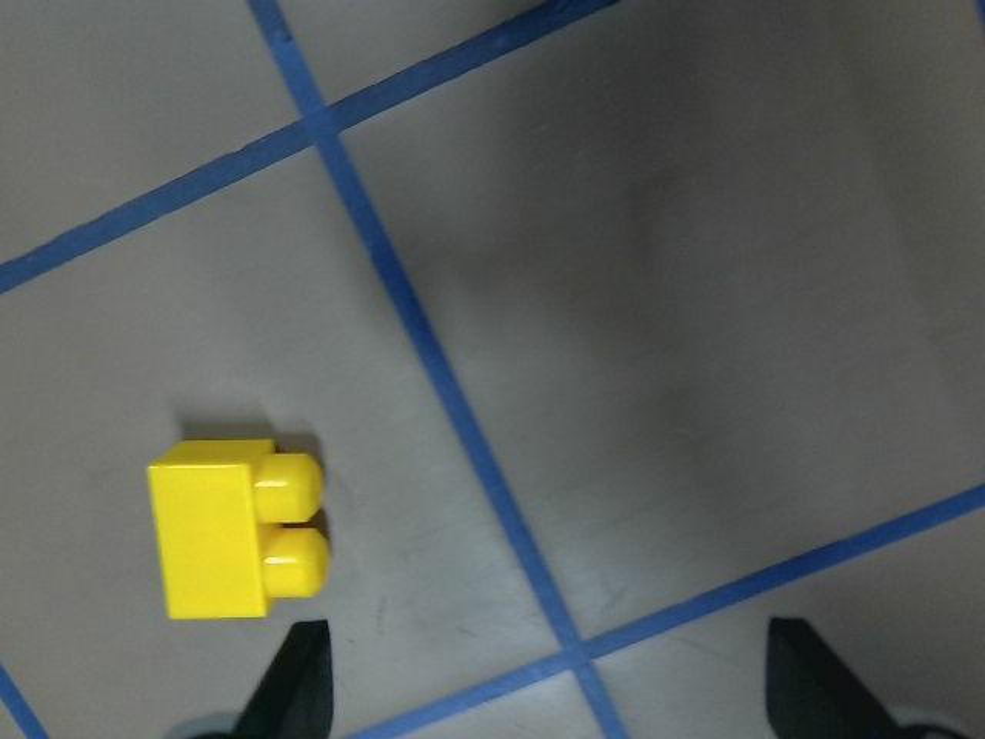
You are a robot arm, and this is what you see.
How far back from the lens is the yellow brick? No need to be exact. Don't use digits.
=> Two hundred sixty-one millimetres.
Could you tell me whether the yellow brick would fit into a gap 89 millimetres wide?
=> Yes.
